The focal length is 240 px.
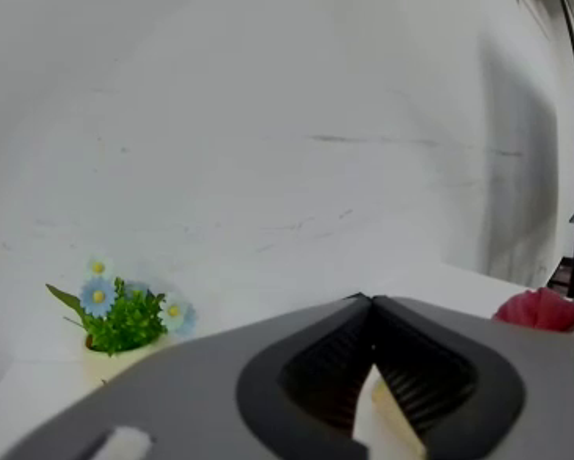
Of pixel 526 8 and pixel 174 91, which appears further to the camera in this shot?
pixel 526 8

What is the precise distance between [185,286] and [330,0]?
0.521 metres

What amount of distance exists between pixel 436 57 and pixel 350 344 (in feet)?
2.099

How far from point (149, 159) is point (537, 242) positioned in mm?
1658

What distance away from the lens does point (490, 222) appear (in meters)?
0.593

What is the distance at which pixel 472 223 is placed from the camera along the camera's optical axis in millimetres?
552

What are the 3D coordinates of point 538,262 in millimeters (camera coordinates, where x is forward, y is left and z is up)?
(932, -1479, -290)

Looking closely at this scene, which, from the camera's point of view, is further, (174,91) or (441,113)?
(441,113)

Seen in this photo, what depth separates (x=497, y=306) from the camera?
31.3 centimetres

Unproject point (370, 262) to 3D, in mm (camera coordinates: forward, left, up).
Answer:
(441, -158, -68)

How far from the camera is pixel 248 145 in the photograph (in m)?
0.329

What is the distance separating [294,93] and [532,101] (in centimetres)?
127.2

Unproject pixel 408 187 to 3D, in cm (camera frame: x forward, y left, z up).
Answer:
(43.9, -24.8, 8.4)

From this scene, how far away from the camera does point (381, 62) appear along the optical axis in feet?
1.174

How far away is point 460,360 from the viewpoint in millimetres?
55

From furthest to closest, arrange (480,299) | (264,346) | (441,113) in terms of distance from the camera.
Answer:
(441,113) → (480,299) → (264,346)

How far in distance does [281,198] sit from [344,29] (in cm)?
32.6

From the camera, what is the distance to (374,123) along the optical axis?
0.381 m

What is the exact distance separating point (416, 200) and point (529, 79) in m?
1.096

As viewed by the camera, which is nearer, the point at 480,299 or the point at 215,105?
the point at 215,105

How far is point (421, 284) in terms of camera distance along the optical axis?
45.1 cm

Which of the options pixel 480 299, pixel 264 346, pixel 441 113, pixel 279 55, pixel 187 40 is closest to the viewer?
pixel 264 346

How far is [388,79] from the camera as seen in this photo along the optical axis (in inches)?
14.61
